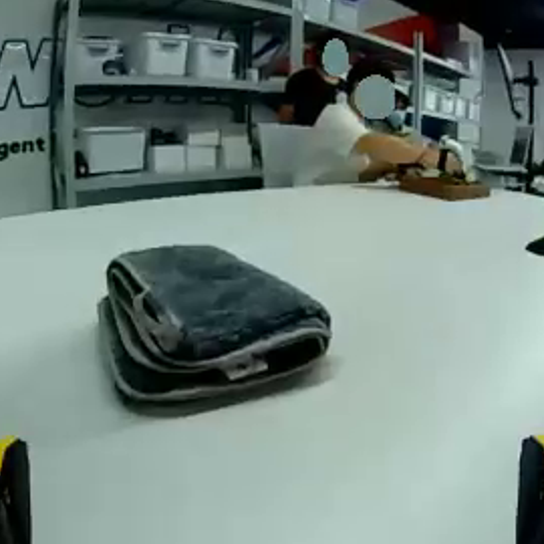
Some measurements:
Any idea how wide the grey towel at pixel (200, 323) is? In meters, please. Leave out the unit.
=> 0.189
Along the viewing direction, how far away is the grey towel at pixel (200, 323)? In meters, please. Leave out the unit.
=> 0.322
